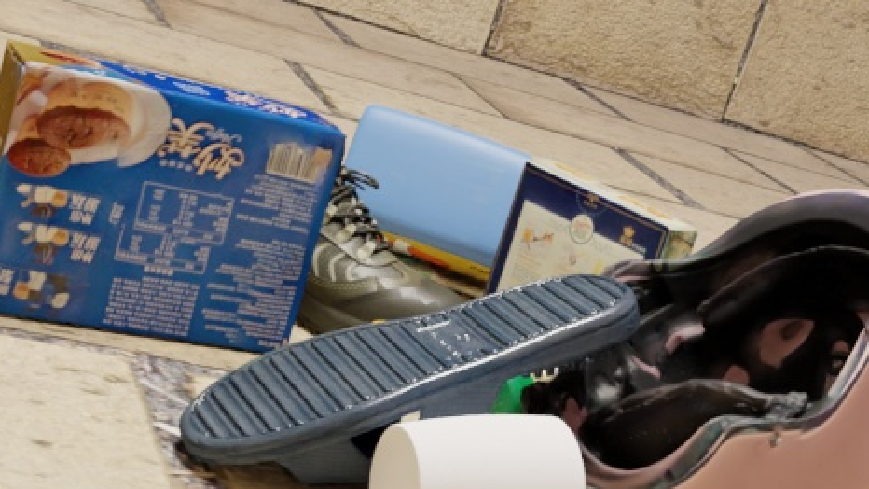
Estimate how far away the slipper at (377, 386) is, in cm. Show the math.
Opposite edges: (179, 444), (633, 333)
Actual span across the view ≈ 25.7 cm
Apparent span = sqrt((633 - 179)^2 + (444 - 333)^2) = 467 px
Focal length ≈ 1710 px
Distance = focal length * actual span / apparent span = 1710 * 25.7 / 467 = 94.1 cm
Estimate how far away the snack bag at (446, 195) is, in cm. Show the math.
Opposite edges: (344, 160), (510, 217)
Actual span across the view ≈ 15.0 cm
Apparent span = sqrt((510 - 344)^2 + (217 - 160)^2) = 176 px
Distance = focal length * actual span / apparent span = 1710 * 15.0 / 176 = 145.7 cm
